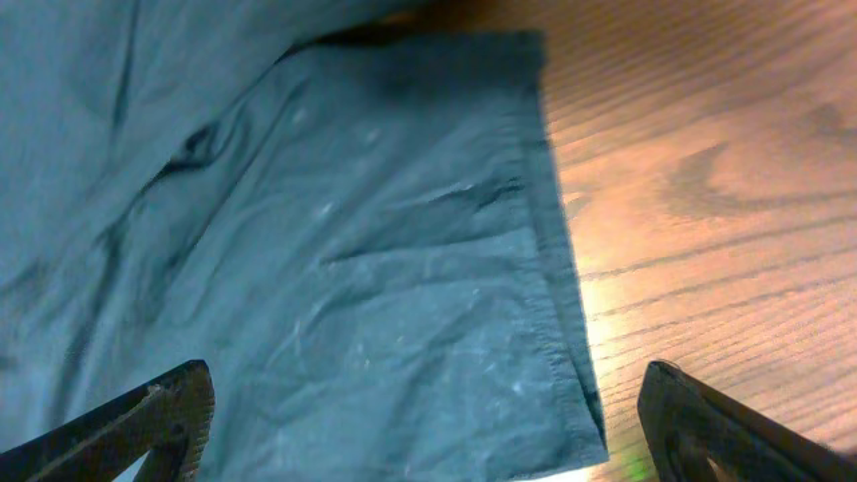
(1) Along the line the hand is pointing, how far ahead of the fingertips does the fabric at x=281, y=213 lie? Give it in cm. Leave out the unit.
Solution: 17.1
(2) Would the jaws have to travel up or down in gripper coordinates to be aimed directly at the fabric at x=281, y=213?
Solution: down
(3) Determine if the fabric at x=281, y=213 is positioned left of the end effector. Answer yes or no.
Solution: yes
